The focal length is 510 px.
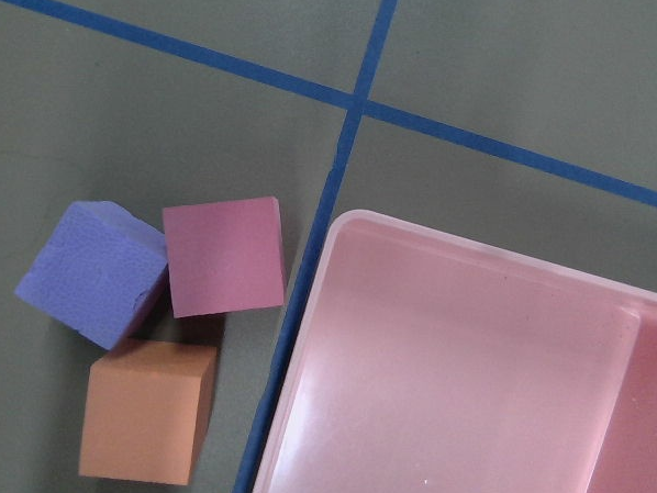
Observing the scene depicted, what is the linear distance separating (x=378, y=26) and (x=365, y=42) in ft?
0.043

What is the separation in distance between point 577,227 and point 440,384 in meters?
0.143

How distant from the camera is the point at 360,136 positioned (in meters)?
0.333

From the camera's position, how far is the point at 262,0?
1.057 feet

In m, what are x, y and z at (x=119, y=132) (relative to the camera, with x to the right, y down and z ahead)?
(-0.134, -0.073, 0.323)

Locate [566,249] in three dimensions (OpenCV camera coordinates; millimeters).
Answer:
(163, 2, 349)

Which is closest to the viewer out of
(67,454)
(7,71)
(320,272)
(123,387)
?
(320,272)

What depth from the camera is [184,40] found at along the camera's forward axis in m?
0.321

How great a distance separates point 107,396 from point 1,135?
0.181 meters

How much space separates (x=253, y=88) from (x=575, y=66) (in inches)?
8.48

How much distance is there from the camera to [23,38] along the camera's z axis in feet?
1.031

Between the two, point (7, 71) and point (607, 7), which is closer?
point (7, 71)

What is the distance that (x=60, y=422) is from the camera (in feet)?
1.100

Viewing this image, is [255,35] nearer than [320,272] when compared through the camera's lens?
No

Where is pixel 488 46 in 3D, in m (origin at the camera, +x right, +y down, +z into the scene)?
(0.106, -0.132, 0.334)

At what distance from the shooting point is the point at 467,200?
34.1 cm

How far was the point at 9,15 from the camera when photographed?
12.30 inches

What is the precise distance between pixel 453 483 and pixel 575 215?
0.669 feet

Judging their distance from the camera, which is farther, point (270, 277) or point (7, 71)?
point (7, 71)

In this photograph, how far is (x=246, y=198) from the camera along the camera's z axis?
0.331m

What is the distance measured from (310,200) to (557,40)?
197 mm

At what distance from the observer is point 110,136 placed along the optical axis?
32.3 cm

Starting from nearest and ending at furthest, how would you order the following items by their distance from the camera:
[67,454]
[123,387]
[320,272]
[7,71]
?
[320,272], [123,387], [7,71], [67,454]
